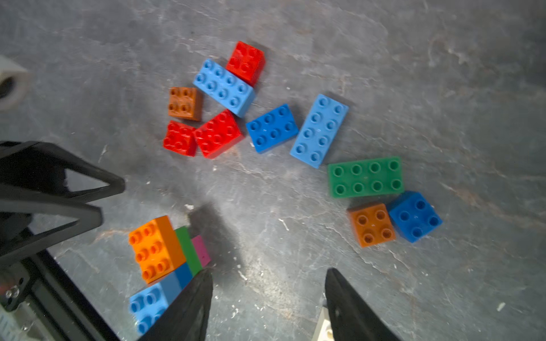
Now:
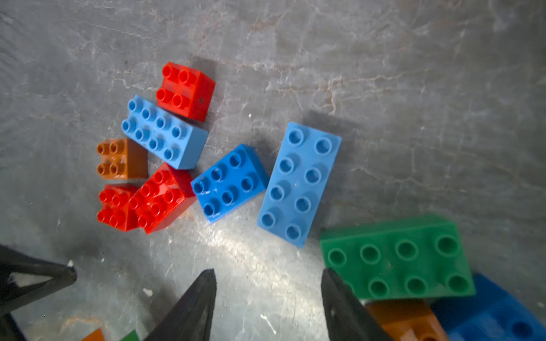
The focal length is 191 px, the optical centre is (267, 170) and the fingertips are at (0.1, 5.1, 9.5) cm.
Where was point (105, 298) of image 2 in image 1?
[147, 212]
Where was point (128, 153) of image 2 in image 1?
[195, 99]
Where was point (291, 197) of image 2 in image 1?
[315, 137]
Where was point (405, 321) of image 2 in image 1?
[369, 206]
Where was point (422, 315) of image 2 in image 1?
[378, 205]
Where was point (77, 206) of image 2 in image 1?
[127, 138]
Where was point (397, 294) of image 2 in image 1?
[367, 191]
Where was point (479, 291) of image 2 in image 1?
[405, 194]
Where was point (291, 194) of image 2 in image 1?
[315, 135]
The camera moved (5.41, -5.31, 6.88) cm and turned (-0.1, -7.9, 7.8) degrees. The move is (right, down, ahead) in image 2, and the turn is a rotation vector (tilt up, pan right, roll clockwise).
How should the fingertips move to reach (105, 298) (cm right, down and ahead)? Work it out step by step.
In image 1: (147, 212)
Lens distortion: small
Without the rotation = (147, 212) rotated by (0.1, 7.9, -7.8) degrees = (187, 222)
Parallax in x = 187 - 105 = 82 px
Pixels from centre = 187 - 267 = -80 px
Depth = (focal length * move right - pixels from centre * move ahead) / parallax = (191 * 5.41 - (-80) * 6.88) / 82 = (1033.31 - (-550.4)) / 82 = 1583.71 / 82 = 19.3 cm
Right of the camera ≈ -16.4 cm
Down from the camera ≈ 12.1 cm
Offset = (right, down, depth) - fingertips = (-16.4, 12.1, 19.3) - (0.1, 5.1, 9.5) = (-16.5, 7.0, 9.8) cm
Between the fingers? no
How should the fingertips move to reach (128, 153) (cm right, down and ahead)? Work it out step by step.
In image 1: (195, 99)
Lens distortion: small
Without the rotation = (195, 99) rotated by (0.1, 7.9, -7.8) degrees = (215, 110)
Parallax in x = 215 - 128 = 87 px
Pixels from centre = 215 - 267 = -52 px
Depth = (focal length * move right - pixels from centre * move ahead) / parallax = (191 * 5.41 - (-52) * 6.88) / 87 = (1033.31 - (-357.76)) / 87 = 1391.07 / 87 = 16.0 cm
Right of the camera = (x - centre x) * depth / focal length = (128 - 267) * 16.0 / 191 = -11.6 cm
Down from the camera = (y - centre y) * depth / focal length = (153 - 170) * 16.0 / 191 = -1.4 cm
Offset = (right, down, depth) - fingertips = (-11.6, -1.4, 16.0) - (0.1, 5.1, 9.5) = (-11.7, -6.5, 6.5) cm
Between the fingers? no
